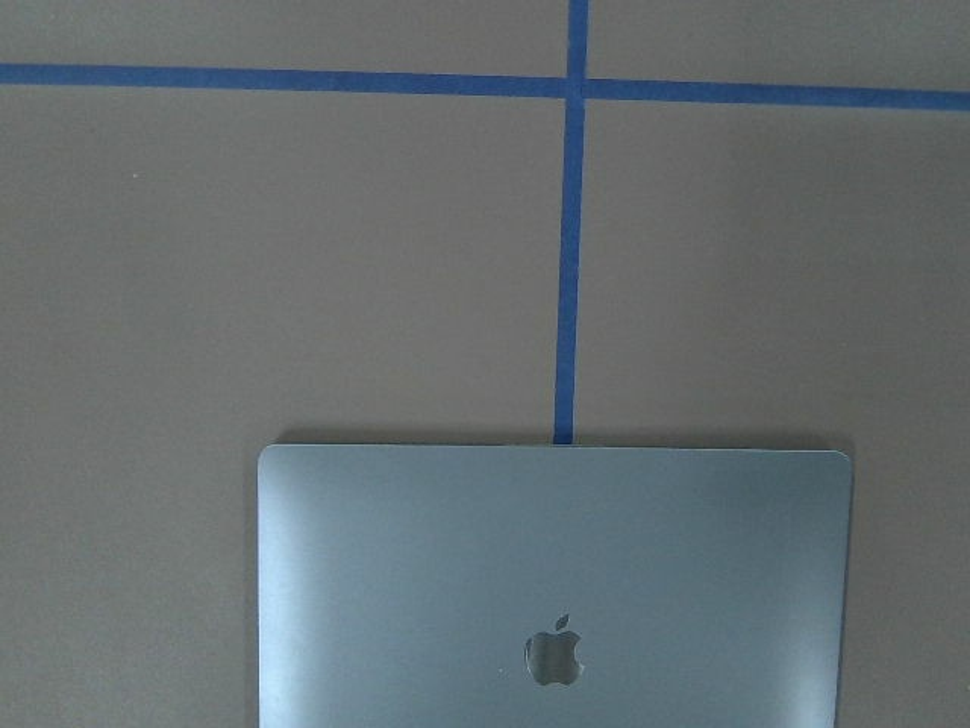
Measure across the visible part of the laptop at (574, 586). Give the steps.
Actual size ≈ 30.6 cm
Edges: (259, 586), (843, 586)
Apparent size = 843 − 259 = 584 px
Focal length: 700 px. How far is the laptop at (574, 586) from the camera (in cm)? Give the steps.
Distance = focal length × actual size ÷ apparent size = 700 × 30.6 ÷ 584 = 36.7 cm
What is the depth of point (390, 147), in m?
0.358
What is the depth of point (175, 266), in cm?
36.0
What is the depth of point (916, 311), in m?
0.370
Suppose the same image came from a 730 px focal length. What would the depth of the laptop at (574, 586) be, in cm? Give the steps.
Distance = focal length × actual size ÷ apparent size = 730 × 30.6 ÷ 584 = 38.2 cm
